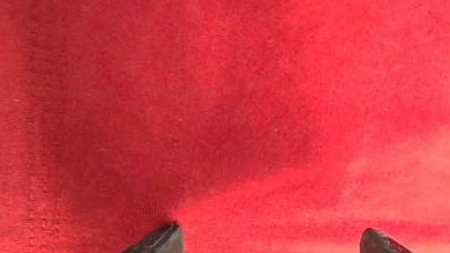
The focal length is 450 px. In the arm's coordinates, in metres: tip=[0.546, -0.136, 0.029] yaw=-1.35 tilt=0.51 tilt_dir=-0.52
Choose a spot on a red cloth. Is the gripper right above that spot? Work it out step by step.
Red cloth: at (250, 67)
Where the gripper would land: (259, 219)
Gap right in the image ≈ -0.002 m
Gap up in the image ≈ 0.053 m
Image right, in the arm's axes = (cos(yaw), sin(yaw)) = (cos(-1.35), sin(-1.35)) = (0.219, -0.976)
Image up, in the arm's axes = (-sin(yaw), cos(yaw)) = (0.976, 0.219)
Move = gap right × image right + gap up × image up = -0.002 × (0.219, -0.976) + 0.053 × (0.976, 0.219) = (0.051, 0.014) m
Goal = tip + move = (0.546, -0.136) + (0.051, 0.014) = (0.597, -0.122) m
Distance to move = √(0.051² + 0.014²) = 0.053 m
Lined up (within 0.02 m)? 0.053 ≥ 0.02, so no
